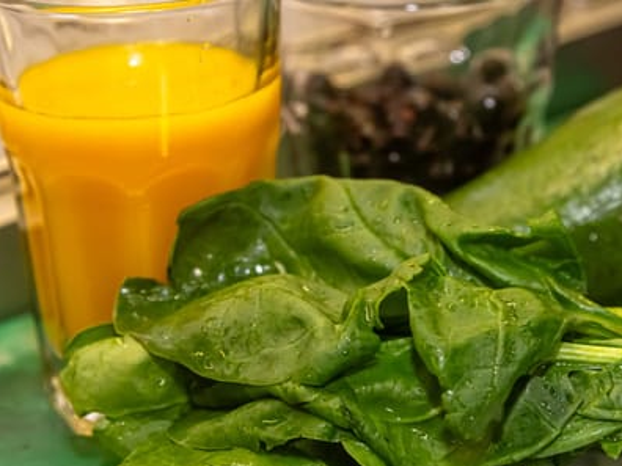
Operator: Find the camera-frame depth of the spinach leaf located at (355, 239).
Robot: It's about 54.0 centimeters away.
